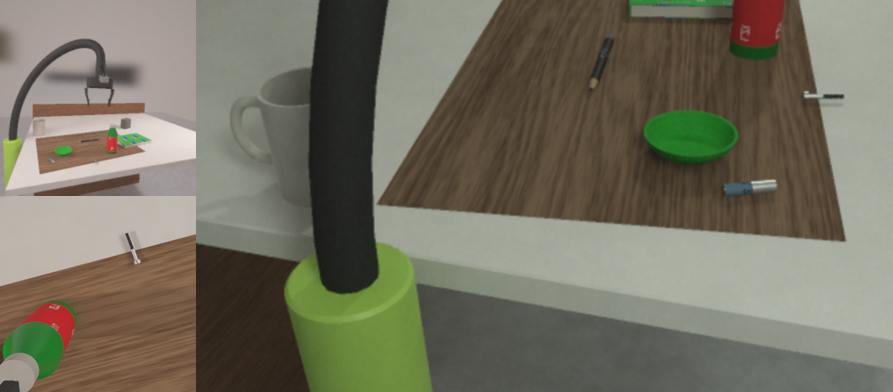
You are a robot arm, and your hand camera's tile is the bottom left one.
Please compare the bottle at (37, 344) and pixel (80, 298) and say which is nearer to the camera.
bottle at (37, 344)
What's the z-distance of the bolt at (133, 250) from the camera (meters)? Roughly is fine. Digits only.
0.34
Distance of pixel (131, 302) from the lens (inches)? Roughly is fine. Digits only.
14
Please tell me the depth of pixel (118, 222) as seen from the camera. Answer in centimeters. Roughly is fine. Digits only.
34
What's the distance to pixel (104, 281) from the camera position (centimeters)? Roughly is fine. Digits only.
36
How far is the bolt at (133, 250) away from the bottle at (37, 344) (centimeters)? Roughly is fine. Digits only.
16
